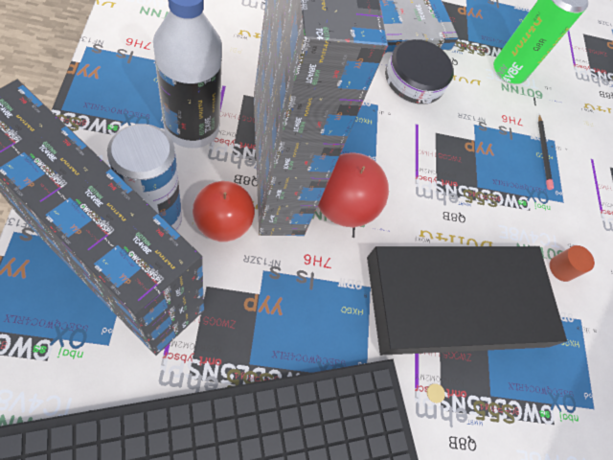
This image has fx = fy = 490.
Out of the box @ (308, 101) and the point at (265, 33), the one further from the camera is the point at (265, 33).
When the can @ (148, 168) and the point at (413, 194) are compared by distance to the camera, the closer is the can @ (148, 168).
From the lens, the point at (262, 182) is about 49 centimetres away.
The distance between the camera and the point at (540, 29) comes out to 61 centimetres.
The can @ (148, 168) and the box @ (308, 101) are 15 centimetres apart.
Of the point at (23, 397) and the point at (555, 305), the lower depth value goes to the point at (23, 397).
Measured point to point, the point at (165, 190) and the point at (540, 29) are 50 centimetres apart.
From where the picture was taken, the point at (165, 190) is about 42 centimetres away.
